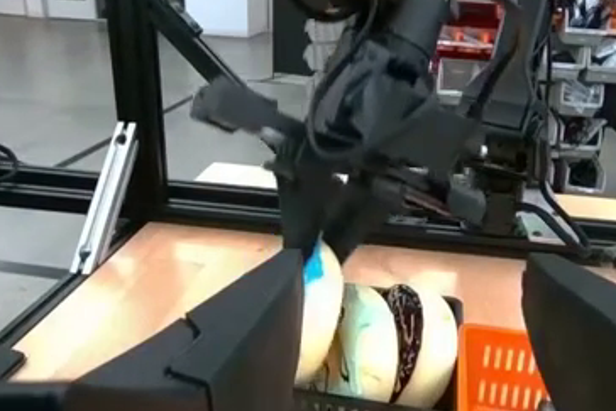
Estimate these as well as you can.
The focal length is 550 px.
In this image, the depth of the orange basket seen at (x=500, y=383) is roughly thirty-four centimetres.
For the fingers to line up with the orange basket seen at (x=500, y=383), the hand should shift eight centimetres to the right.
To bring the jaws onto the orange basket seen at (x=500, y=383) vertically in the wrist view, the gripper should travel eighteen centimetres down.
